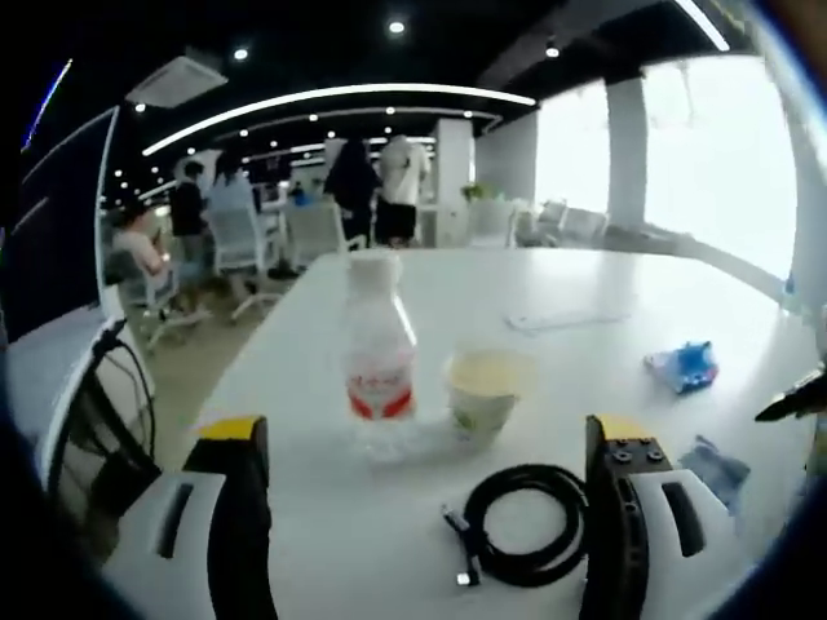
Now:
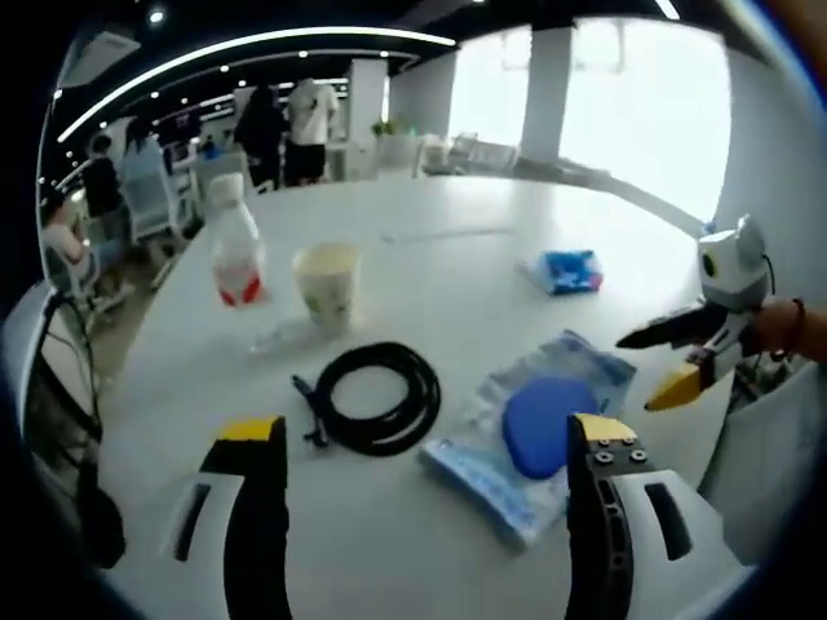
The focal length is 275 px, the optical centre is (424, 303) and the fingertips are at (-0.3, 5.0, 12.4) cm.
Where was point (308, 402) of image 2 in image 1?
[459, 537]
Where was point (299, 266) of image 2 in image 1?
[452, 376]
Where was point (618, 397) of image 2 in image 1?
[735, 500]
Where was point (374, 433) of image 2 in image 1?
[529, 566]
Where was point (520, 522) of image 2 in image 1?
out of view
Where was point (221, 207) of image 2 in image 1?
[364, 293]
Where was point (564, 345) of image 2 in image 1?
[697, 454]
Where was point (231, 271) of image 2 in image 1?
[375, 381]
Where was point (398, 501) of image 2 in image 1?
out of view
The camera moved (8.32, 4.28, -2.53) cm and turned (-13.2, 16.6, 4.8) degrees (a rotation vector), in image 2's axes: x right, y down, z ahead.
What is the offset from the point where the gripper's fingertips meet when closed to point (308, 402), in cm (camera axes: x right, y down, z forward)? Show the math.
Match in image 1: (459, 537)
Lens distortion: too large to triangulate
Depth ≈ 19.2 cm
Right of the camera ≈ -9.1 cm
Down from the camera ≈ 7.8 cm
From the fingertips = (right, down, depth) - fingertips = (-9.1, 7.8, 19.2) - (-0.3, 5.0, 12.4) = (-8.8, 2.8, 6.8) cm
Between the fingers? no
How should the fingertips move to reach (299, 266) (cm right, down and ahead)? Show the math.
Match in image 1: (452, 376)
Lens distortion: too large to triangulate
Depth ≈ 24.6 cm
Right of the camera ≈ -12.2 cm
Down from the camera ≈ -3.6 cm
From the fingertips = (right, down, depth) - fingertips = (-12.2, -3.6, 24.6) - (-0.3, 5.0, 12.4) = (-11.9, -8.6, 12.2) cm
Between the fingers? no
